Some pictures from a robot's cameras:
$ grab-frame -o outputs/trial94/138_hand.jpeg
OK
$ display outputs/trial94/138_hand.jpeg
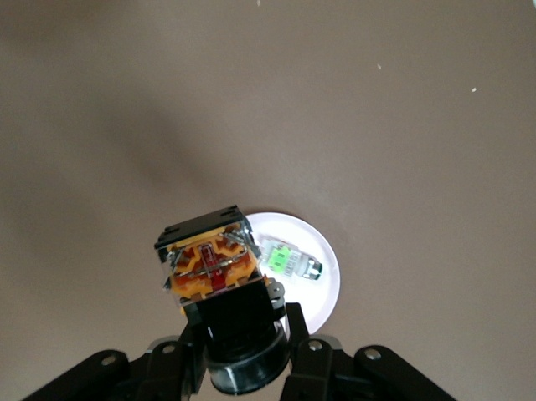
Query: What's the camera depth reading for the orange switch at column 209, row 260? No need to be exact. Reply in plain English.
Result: Around 12 cm.
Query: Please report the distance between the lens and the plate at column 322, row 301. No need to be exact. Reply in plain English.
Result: 43 cm, roughly.
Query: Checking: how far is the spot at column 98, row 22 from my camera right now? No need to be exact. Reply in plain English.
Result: Depth: 38 cm.
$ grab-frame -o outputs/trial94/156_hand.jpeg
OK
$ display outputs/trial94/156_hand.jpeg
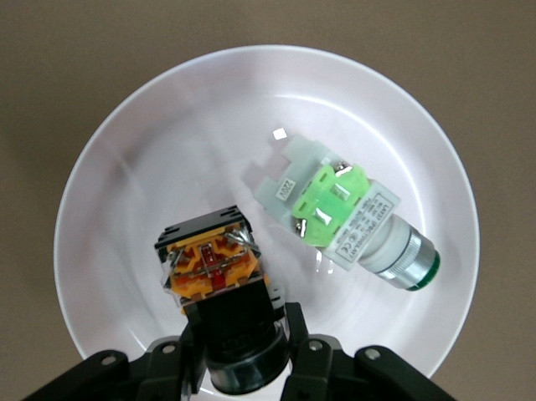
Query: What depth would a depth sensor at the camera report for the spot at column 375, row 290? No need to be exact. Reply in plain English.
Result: It's 16 cm away.
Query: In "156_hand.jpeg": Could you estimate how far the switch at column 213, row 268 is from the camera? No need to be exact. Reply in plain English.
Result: 12 cm, roughly.
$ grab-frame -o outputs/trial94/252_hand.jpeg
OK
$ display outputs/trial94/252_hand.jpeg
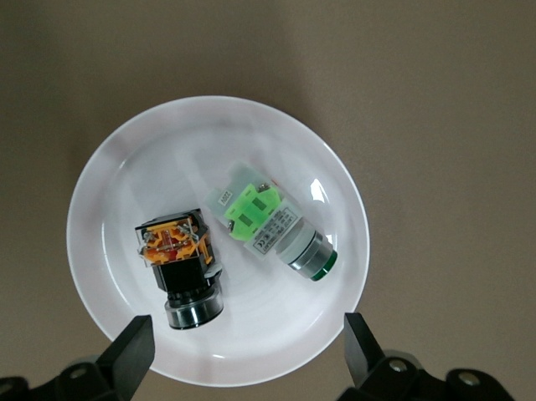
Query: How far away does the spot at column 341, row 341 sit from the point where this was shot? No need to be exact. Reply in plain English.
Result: Around 22 cm.
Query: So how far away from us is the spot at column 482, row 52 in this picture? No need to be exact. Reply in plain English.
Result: About 19 cm.
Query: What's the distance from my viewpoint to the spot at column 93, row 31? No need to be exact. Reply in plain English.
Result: Approximately 19 cm.
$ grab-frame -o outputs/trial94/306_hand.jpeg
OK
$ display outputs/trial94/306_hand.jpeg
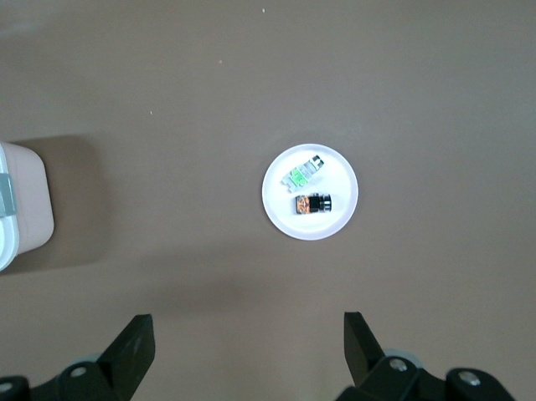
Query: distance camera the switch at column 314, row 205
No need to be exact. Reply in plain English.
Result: Maybe 61 cm.
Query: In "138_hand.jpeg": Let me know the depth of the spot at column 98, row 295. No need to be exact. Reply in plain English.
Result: About 42 cm from the camera.
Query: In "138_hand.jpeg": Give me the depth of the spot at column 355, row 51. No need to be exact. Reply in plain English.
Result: Roughly 40 cm.
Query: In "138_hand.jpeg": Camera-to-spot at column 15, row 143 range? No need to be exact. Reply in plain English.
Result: 39 cm or so.
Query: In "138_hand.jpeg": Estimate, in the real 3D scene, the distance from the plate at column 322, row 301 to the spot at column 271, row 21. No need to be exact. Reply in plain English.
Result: roughly 36 cm
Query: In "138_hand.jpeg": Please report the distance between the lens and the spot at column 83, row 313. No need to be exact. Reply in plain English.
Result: Close to 43 cm.
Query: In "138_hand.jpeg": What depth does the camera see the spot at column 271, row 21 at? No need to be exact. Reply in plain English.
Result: It's about 39 cm away.
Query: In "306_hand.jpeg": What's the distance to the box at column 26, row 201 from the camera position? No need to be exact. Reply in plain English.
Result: About 54 cm.
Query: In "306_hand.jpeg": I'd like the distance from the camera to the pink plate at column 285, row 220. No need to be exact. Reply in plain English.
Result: Estimated at 64 cm.
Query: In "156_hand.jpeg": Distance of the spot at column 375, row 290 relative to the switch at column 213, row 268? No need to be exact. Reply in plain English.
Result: My estimate is 9 cm.
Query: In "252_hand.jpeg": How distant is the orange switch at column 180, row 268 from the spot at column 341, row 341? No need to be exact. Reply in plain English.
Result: I'd say 12 cm.
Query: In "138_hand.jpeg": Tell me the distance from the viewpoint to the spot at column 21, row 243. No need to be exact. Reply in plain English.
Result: The depth is 41 cm.
